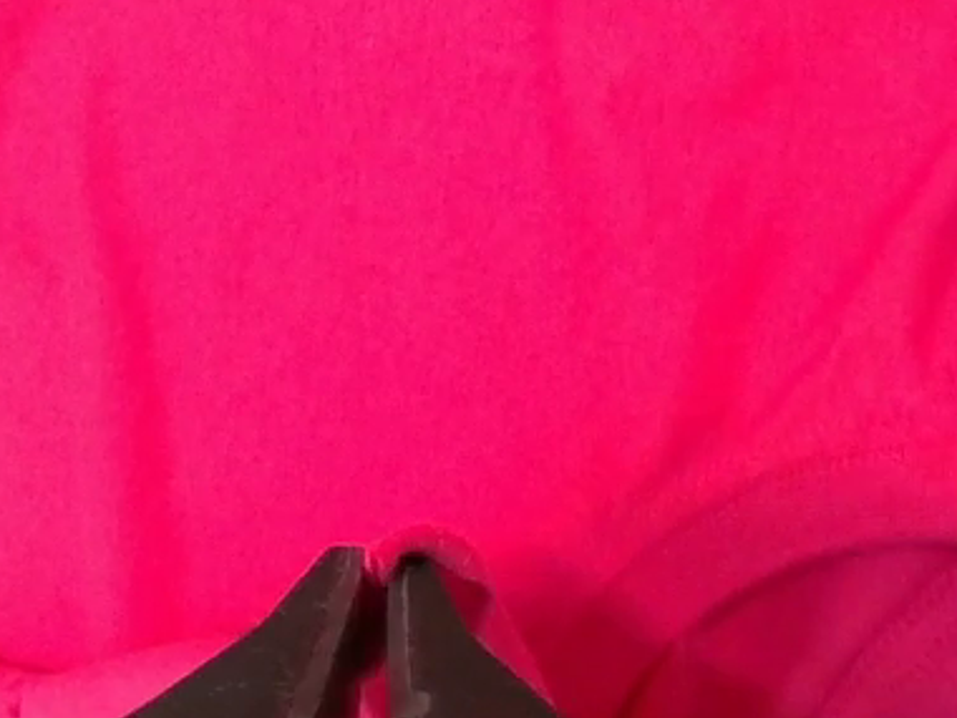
[request] Can you tell how far the t-shirt near (366, 180) is from the camera, in centimetres? Answer in a sentence.
[reply] It's about 23.9 centimetres away.
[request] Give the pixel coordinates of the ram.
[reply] I can't spot any ram.
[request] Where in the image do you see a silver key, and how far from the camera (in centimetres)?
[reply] No silver key in view, so I can't say.
